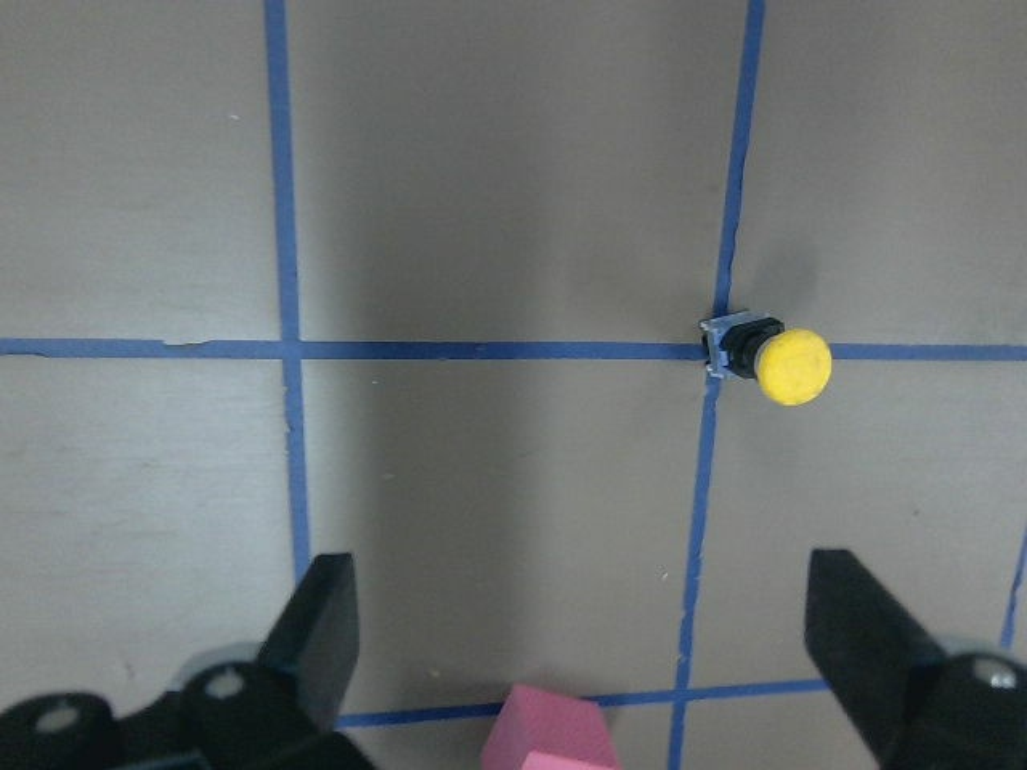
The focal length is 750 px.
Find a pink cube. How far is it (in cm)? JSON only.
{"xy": [548, 730], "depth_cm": 45.3}
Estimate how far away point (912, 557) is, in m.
0.505
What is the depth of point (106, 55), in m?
0.353
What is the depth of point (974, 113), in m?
0.427
